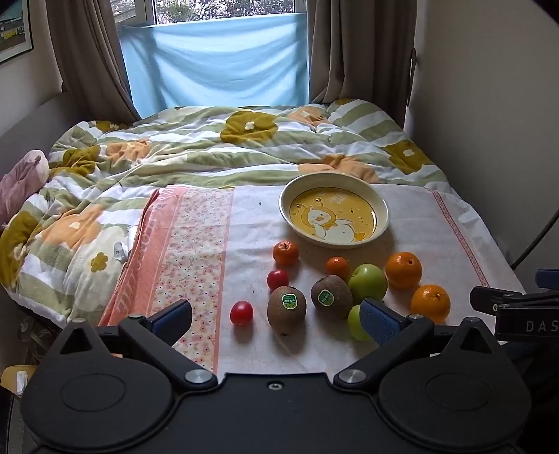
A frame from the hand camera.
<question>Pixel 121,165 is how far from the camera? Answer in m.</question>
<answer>Somewhere near 0.966 m.</answer>
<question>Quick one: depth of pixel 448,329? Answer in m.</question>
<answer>The camera is 0.084 m from pixel 448,329.</answer>
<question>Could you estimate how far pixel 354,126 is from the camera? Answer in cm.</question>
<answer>114.8 cm or so.</answer>
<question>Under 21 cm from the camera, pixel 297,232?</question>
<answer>no</answer>
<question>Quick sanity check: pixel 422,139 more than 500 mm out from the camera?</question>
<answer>yes</answer>
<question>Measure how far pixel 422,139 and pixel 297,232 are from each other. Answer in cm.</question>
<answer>I'd say 130.3 cm.</answer>
